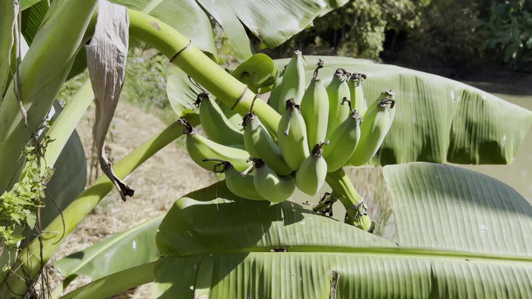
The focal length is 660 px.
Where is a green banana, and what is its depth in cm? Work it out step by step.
Location: (316, 109)
Edges: (311, 148), (318, 60)
Span in the image = sqrt((318 - 311)**2 + (148 - 60)**2) = 88 px
True span ~ 13.1 cm
Distance from the camera = focal length * true span / span in the image = 660 * 13.1 / 88 = 98.2 cm
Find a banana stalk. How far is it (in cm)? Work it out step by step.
Location: (349, 199)
Edges: (333, 172), (367, 231)
Span in the image = sqrt((367 - 333)**2 + (231 - 172)**2) = 68 px
True span ~ 11.0 cm
Distance from the camera = focal length * true span / span in the image = 660 * 11.0 / 68 = 106.8 cm
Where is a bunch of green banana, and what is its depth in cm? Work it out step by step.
Location: (291, 134)
Edges: (193, 159), (393, 108)
Span in the image = sqrt((393 - 193)**2 + (159 - 108)**2) = 206 px
True span ~ 31.0 cm
Distance from the camera = focal length * true span / span in the image = 660 * 31.0 / 206 = 99.3 cm
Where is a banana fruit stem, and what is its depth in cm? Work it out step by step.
Location: (200, 66)
Edges: (127, 11), (277, 125)
Span in the image = sqrt((277 - 127)**2 + (125 - 11)**2) = 188 px
True span ~ 27.2 cm
Distance from the camera = focal length * true span / span in the image = 660 * 27.2 / 188 = 95.5 cm
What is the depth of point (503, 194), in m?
1.118
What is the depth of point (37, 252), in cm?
117.7
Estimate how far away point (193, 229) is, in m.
1.072
